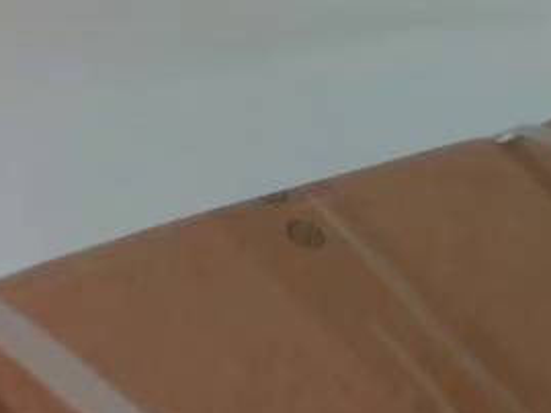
Query: Quick one: depth of the surface at column 56, row 295 (millimetres)? Answer in a sentence.
Result: The distance between the lens and the surface at column 56, row 295 is 354 millimeters.
Query: How far into the scene is the surface at column 480, row 68, counting from the camera (millimetres)? Answer in a sentence.
Result: Relative to the camera, the surface at column 480, row 68 sits at a depth of 798 millimeters.
Query: the depth at the surface at column 101, row 340 (millimetres)? Answer in a sentence.
Result: The estimated depth of the surface at column 101, row 340 from the camera is 342 millimeters.
Query: In terms of distance from the camera, does the surface at column 363, row 297 exceed the surface at column 80, row 86?
Result: no
